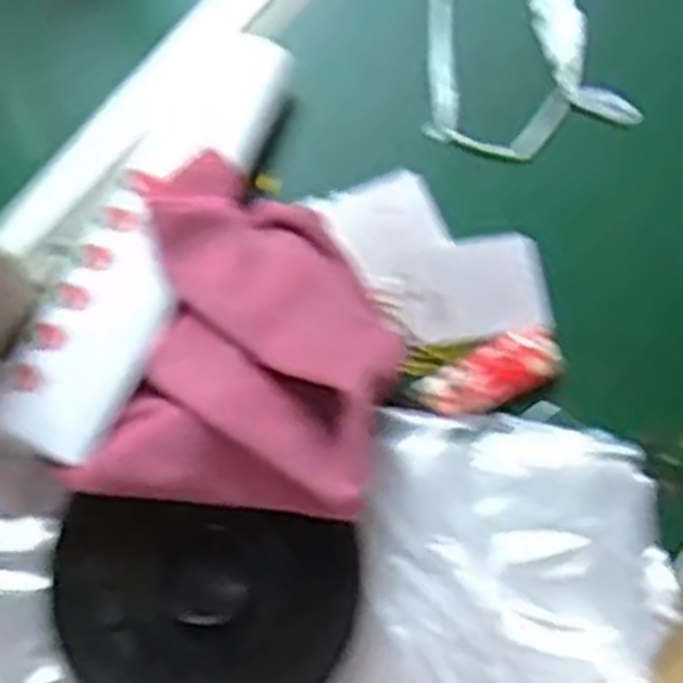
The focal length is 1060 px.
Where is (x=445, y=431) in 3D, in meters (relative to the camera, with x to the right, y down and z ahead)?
(0.049, 0.042, 0.504)

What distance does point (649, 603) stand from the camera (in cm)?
49.2

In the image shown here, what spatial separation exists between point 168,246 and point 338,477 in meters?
0.138

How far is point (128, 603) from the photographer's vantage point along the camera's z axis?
0.482 m

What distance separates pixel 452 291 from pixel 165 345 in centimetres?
14.5

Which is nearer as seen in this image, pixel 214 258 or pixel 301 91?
pixel 214 258

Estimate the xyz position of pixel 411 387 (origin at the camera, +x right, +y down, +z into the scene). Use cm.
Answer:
(3.5, 2.3, 52.6)

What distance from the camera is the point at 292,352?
18.63 inches

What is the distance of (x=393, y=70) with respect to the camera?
565 millimetres

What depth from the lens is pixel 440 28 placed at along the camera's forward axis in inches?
22.52

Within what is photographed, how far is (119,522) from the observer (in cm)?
48.7

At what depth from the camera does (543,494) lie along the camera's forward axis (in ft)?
1.651

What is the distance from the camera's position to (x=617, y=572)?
0.491 metres

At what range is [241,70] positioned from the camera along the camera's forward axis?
531mm

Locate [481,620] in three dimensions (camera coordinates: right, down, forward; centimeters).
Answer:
(6.1, 12.3, 47.3)

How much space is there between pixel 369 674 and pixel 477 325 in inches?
6.87

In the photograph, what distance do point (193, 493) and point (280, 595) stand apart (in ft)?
0.204

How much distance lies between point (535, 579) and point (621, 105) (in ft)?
0.824

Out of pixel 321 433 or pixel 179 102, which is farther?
pixel 179 102

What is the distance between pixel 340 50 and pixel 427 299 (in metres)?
0.150

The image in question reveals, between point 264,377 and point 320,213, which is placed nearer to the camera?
point 264,377
